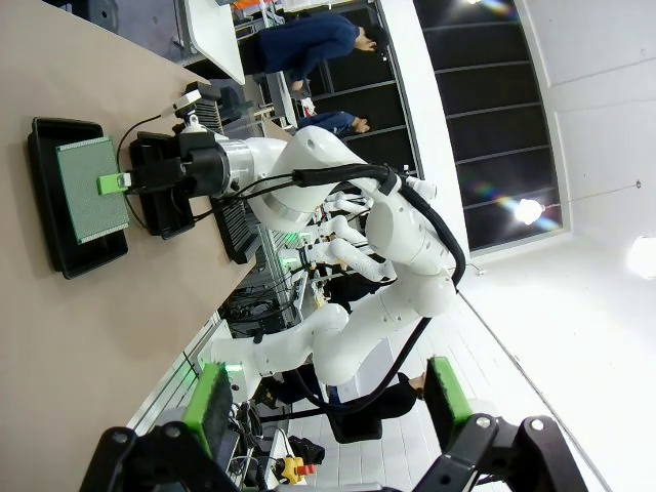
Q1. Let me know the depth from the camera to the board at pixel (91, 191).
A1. 376 millimetres.

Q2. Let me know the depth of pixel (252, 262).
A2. 1146 millimetres.

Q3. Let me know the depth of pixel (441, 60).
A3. 4536 millimetres.

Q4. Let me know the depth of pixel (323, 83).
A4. 4829 millimetres.

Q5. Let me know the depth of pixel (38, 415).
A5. 263 millimetres.

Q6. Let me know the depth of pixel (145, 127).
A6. 618 millimetres.

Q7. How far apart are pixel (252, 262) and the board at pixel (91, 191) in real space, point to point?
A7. 779 millimetres.

